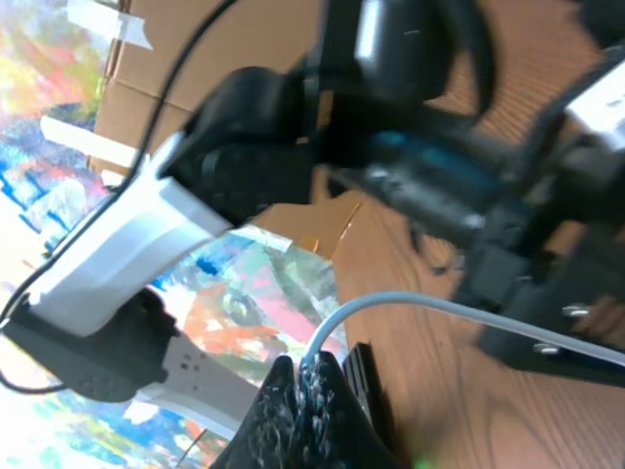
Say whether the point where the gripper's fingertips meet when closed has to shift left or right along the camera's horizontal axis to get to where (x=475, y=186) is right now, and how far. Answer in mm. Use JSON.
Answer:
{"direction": "right", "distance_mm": 77}

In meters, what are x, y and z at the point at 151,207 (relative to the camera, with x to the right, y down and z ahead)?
(-0.088, -0.015, 0.227)

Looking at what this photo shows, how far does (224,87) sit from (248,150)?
2.37 inches

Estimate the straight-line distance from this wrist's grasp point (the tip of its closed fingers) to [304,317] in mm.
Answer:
1111

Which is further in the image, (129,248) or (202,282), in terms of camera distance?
(202,282)

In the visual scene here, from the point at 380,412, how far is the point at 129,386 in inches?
15.35

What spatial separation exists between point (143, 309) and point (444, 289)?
1.314 feet

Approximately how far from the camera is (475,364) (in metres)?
0.488

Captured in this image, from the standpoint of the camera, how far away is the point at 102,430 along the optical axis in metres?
1.438

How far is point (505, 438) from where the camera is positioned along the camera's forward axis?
0.416 m

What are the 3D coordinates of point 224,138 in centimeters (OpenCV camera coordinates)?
(-4.3, -4.7, 20.5)

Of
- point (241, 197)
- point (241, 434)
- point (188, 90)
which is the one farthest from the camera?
point (188, 90)

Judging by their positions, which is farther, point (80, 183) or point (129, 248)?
point (80, 183)

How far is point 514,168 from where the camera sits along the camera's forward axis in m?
0.185

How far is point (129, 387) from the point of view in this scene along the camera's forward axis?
13.15 inches

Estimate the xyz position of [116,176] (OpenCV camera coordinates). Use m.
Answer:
(-0.439, -0.130, 0.924)

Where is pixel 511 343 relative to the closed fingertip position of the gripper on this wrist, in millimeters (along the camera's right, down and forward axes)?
(80, 7, 70)

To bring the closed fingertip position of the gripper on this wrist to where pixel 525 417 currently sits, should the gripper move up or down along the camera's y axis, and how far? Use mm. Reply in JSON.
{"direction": "down", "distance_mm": 138}

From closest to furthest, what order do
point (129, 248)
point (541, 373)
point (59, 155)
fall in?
point (541, 373), point (129, 248), point (59, 155)

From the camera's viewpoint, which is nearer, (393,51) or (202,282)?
(393,51)

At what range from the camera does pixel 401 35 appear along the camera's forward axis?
179 millimetres

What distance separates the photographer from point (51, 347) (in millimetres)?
292

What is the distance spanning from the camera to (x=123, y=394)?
0.332 meters

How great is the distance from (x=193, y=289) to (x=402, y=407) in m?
0.697

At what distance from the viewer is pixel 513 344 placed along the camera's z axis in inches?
6.48

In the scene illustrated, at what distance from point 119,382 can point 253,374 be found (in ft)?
3.394

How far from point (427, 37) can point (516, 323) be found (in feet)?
0.396
